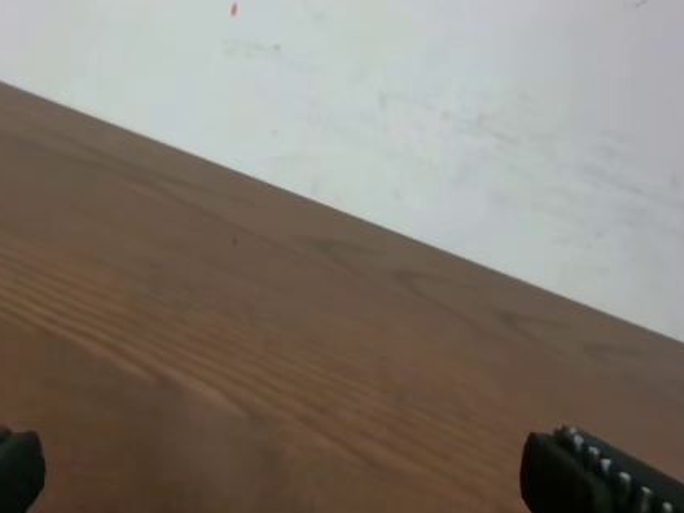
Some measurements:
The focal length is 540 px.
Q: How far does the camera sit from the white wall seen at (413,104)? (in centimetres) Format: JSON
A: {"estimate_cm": 56.3}
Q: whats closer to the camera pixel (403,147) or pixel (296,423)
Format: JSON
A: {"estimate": "pixel (296,423)"}
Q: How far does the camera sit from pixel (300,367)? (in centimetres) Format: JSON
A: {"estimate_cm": 37.4}
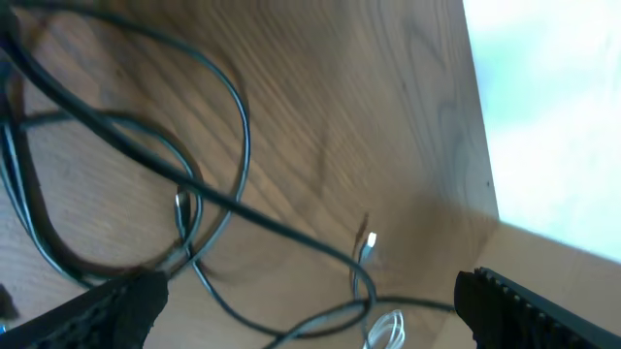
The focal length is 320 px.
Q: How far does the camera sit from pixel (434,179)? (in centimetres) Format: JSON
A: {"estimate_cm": 47.8}
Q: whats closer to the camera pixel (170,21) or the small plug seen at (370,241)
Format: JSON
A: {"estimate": "pixel (170,21)"}
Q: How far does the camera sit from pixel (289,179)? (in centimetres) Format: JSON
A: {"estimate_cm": 27.9}
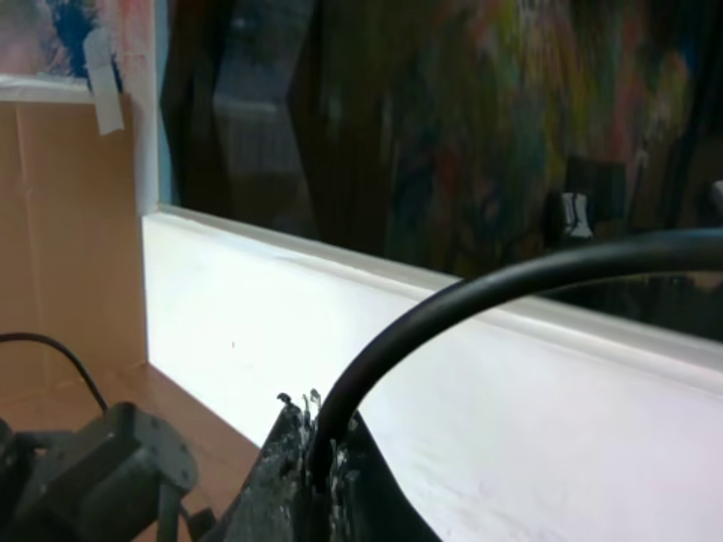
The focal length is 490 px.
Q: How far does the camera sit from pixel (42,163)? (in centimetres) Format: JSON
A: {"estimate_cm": 88.5}
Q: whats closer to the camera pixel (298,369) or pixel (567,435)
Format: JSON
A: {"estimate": "pixel (567,435)"}
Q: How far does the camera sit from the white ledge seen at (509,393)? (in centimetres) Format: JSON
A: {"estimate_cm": 53.6}
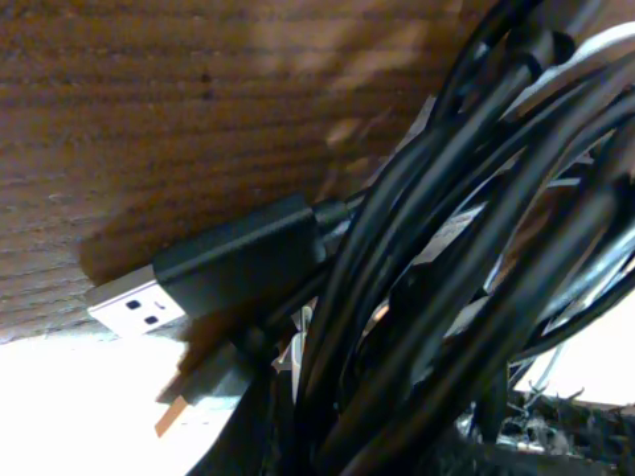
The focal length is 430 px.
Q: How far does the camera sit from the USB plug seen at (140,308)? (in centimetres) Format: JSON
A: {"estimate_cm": 7.4}
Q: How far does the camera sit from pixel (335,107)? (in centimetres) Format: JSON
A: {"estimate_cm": 7.4}
